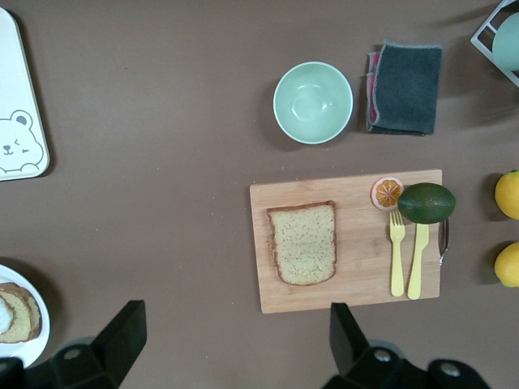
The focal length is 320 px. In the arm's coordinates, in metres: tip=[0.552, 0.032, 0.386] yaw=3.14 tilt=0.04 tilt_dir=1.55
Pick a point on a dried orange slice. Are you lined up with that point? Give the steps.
Dried orange slice: at (386, 190)
Spot straight below the gripper: (253, 197)
Error right in the picture ~ 0.225 m
Error up in the picture ~ 0.008 m
Picture right, in the arm's axes = (cos(yaw), sin(yaw)) = (cos(3.14), sin(3.14)) = (-1.000, 0.002)
Picture up, in the arm's axes = (-sin(yaw), cos(yaw)) = (-0.002, -1.000)
Move = error right * picture right + error up * picture up = 0.225 * (-1.000, 0.002) + 0.008 * (-0.002, -1.000) = (-0.225, -0.008) m
Goal = tip + move = (0.552, 0.032) + (-0.225, -0.008) = (0.327, 0.024) m
Distance to move = sqrt((-0.225)**2 + (-0.008)**2) = 0.225 m
Lined up (within 0.02 m)? 0.225 >= 0.02, so no
